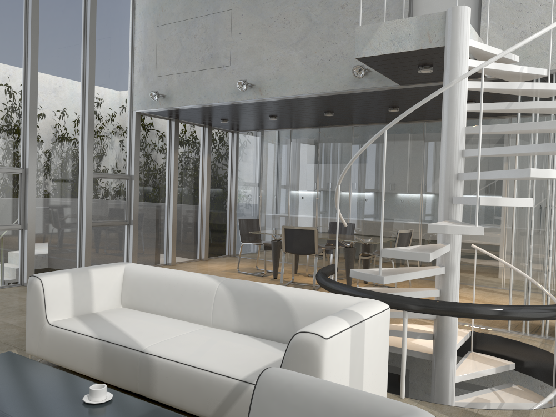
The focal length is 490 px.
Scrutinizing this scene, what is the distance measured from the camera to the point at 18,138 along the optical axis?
6717 millimetres

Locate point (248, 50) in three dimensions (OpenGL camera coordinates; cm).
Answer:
(-42, 224, -695)

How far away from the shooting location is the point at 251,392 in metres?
2.61

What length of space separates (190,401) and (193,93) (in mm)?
5556

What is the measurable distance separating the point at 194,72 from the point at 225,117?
1317 mm

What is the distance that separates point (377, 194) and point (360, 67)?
11.2 feet

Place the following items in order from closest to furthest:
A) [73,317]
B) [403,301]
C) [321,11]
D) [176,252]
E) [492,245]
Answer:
1. [403,301]
2. [73,317]
3. [321,11]
4. [492,245]
5. [176,252]

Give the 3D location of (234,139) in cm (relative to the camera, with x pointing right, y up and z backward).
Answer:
(-93, 148, -1057)

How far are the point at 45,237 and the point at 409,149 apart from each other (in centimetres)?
597

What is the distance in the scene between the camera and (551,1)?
4.49 m

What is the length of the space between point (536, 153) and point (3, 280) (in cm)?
650

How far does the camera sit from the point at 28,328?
3.76 meters

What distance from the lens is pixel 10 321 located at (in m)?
4.99

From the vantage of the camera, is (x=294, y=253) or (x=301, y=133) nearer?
(x=294, y=253)

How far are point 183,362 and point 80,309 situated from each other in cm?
140

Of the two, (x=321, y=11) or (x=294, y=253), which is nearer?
(x=321, y=11)

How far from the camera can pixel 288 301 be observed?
3346mm

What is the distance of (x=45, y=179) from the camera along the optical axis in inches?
278

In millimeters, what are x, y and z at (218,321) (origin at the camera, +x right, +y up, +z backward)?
(-442, -830, -3628)

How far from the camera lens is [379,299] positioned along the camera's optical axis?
3450 mm

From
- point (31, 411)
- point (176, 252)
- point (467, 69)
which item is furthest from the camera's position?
point (176, 252)

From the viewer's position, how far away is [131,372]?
3.12m

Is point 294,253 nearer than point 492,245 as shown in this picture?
Yes
